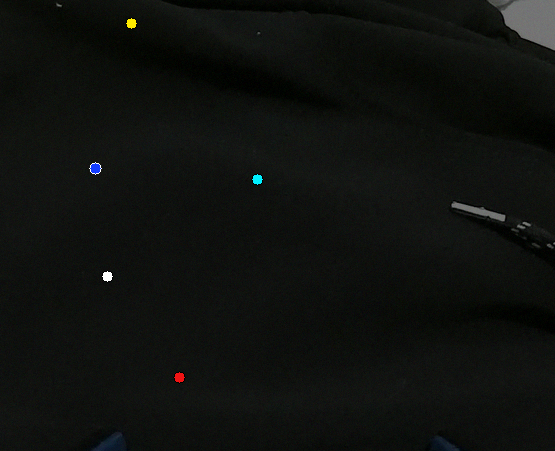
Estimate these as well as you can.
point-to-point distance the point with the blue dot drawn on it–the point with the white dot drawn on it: 3.9 centimeters
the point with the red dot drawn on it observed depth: 15.7 centimeters
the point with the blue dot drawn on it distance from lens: 17.8 centimeters
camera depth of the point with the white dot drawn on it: 16.6 centimeters
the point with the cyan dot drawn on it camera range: 18.2 centimeters
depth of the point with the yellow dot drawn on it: 19.2 centimeters
